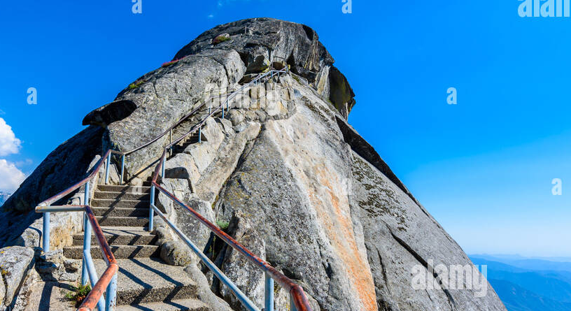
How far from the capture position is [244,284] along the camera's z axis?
27.0 feet

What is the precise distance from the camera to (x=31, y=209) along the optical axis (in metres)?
14.4

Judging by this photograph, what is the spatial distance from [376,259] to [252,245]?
6601 millimetres

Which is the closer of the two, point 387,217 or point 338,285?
point 338,285

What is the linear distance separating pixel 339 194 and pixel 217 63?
960 cm

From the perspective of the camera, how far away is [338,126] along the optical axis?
21.1 m

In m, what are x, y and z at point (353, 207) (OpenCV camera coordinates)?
(2.89, 2.22, 16.33)

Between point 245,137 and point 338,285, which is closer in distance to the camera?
point 338,285

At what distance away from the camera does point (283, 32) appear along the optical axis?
83.2 feet

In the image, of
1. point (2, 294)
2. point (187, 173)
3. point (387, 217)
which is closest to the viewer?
point (2, 294)

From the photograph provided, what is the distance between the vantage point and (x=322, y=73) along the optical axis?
31.4 meters

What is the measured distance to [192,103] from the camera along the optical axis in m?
16.5

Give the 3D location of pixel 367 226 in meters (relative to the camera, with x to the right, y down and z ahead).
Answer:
(3.30, 2.90, 15.72)

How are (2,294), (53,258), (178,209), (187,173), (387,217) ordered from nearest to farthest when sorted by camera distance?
(2,294)
(53,258)
(178,209)
(187,173)
(387,217)

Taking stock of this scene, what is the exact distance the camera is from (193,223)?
907cm

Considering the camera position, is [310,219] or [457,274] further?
[457,274]

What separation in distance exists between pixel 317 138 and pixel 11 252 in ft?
47.0

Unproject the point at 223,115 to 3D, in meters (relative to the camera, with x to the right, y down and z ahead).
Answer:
(-2.78, -1.81, 15.85)

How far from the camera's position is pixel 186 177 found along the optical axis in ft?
37.2

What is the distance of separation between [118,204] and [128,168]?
120 inches

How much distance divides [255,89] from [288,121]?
3132mm

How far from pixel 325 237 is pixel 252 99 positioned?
8462 mm

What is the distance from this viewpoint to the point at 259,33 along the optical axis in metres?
24.5
